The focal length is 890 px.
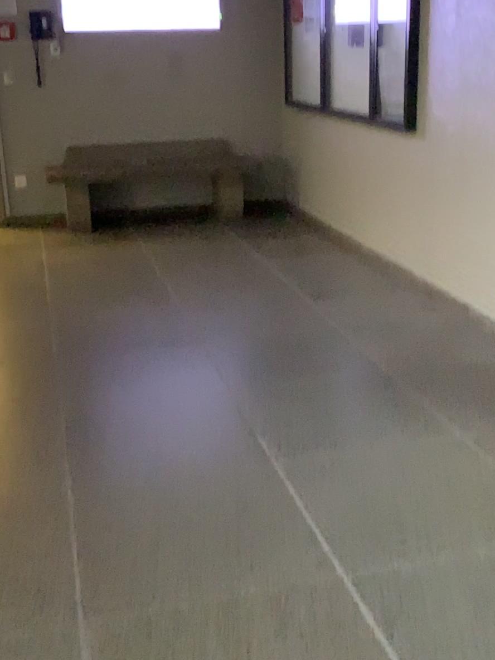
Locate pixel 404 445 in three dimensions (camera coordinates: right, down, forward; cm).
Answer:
(55, 40, 311)

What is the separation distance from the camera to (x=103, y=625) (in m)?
2.23

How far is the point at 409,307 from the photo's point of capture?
464 cm

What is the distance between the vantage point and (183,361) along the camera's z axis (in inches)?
156

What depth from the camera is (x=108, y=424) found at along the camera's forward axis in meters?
3.36

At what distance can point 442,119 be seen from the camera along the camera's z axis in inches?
177

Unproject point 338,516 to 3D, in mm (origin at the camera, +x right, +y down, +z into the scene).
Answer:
(271, 555, 2672)

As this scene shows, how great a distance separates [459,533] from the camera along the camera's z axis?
2.56 metres

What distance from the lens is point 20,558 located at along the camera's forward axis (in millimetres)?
2525

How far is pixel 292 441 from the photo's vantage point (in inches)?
125

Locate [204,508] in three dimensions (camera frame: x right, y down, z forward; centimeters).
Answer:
(-13, 55, 275)

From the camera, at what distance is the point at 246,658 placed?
6.88ft
